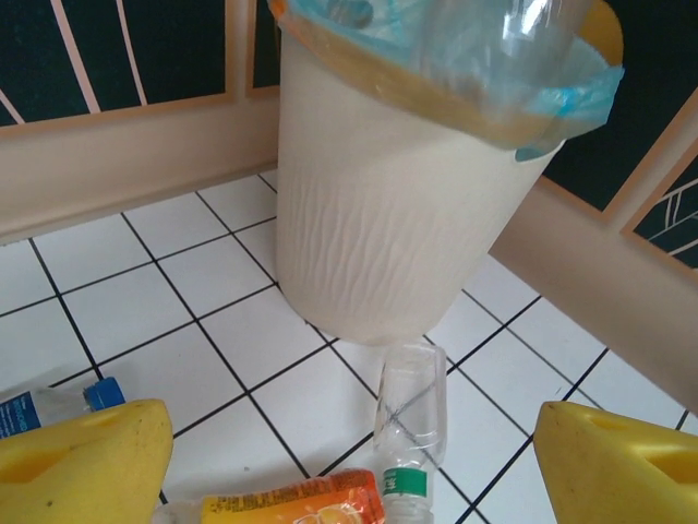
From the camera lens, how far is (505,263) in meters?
0.679

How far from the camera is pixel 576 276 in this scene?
1.979 ft

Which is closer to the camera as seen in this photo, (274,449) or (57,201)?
(274,449)

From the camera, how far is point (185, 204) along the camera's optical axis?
0.572 metres

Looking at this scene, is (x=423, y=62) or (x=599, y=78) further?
(x=599, y=78)

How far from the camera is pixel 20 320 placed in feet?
1.350

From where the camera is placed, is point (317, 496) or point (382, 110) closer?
point (382, 110)

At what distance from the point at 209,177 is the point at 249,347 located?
0.995 feet

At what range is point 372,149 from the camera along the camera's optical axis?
0.965 ft

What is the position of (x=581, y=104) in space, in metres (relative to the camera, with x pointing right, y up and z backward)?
(0.149, 0.102, -0.272)

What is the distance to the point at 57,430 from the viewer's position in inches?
2.98

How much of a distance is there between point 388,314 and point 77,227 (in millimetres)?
381

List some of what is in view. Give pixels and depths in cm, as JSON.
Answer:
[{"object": "green-capped bottle", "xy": [409, 415], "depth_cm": 36.3}, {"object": "orange-labelled bottle", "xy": [278, 504], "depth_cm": 29.1}]

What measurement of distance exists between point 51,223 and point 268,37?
0.358 meters

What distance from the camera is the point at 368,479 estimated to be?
12.28 inches

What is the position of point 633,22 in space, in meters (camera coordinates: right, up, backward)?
(0.309, 0.261, -0.461)

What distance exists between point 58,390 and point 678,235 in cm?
66.5

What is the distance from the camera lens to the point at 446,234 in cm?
34.3
